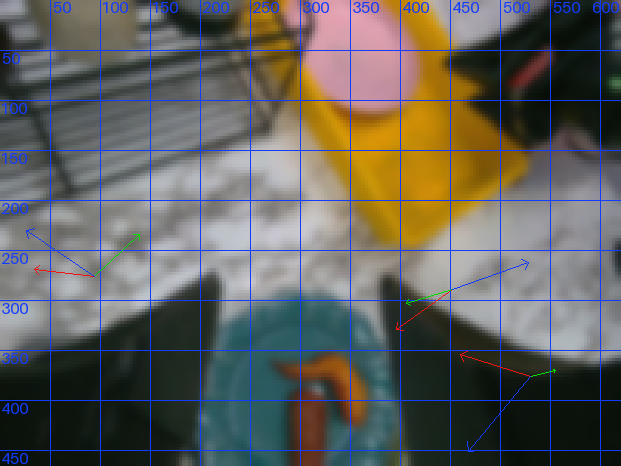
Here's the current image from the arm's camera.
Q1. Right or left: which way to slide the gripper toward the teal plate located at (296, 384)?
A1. left

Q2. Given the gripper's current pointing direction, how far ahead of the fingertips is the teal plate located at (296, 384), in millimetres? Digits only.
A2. 47

